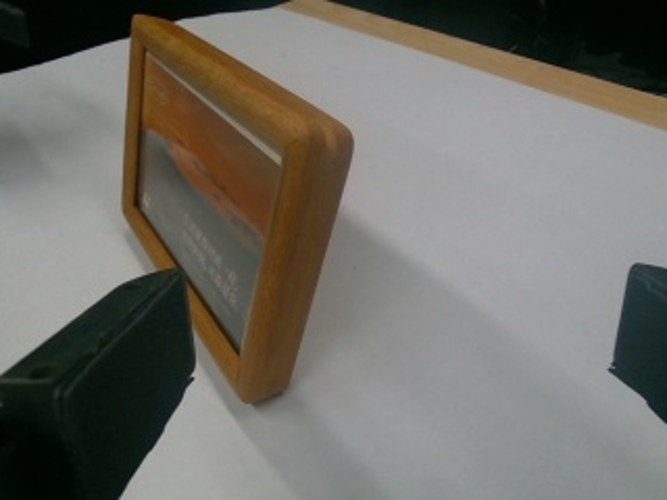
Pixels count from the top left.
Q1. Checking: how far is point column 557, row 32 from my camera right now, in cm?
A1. 180.1 centimetres

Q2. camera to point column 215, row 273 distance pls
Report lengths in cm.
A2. 21.0 centimetres

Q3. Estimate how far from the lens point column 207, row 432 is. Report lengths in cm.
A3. 19.9 centimetres

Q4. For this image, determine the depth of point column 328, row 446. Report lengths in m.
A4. 0.188 metres

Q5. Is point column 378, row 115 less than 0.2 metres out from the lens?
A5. Nope

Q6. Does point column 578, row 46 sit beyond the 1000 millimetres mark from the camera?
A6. Yep

